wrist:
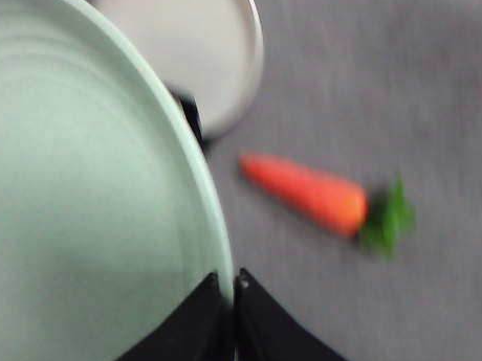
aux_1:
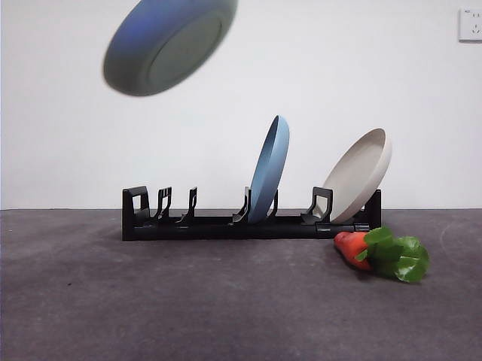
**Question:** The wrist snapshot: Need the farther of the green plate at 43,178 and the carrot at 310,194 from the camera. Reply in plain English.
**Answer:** From the camera's viewpoint, the farther of the green plate at 43,178 and the carrot at 310,194 is the carrot.

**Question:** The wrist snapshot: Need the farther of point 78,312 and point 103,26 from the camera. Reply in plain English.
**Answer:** Between point 78,312 and point 103,26, the object deeper in the scene is point 78,312.

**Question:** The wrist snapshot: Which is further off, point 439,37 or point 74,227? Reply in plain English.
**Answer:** Between point 439,37 and point 74,227, the one lying at greater depth is point 439,37.

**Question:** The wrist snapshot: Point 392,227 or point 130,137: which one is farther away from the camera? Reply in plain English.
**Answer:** For point 392,227 versus point 130,137, the deeper object is point 392,227.

